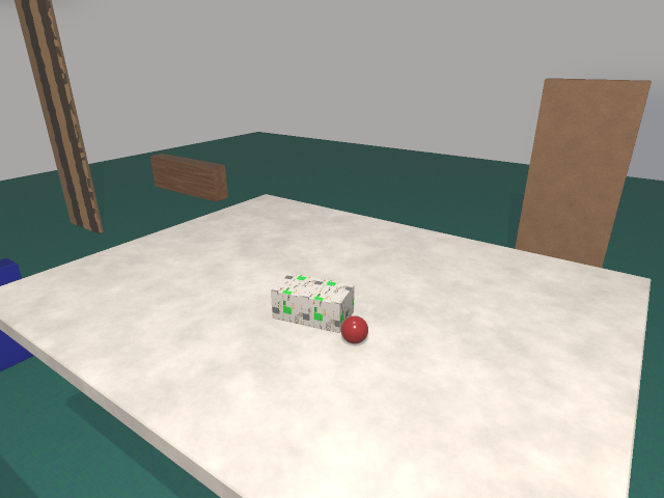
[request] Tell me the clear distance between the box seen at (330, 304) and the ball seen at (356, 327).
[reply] 9 mm
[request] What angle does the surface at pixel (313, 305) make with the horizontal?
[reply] 90°
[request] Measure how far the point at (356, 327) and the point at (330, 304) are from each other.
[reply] 55 mm
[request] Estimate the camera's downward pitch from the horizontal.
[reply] 24°
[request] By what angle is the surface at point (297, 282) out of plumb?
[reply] 90°
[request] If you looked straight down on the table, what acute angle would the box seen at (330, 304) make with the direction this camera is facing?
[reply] 68°
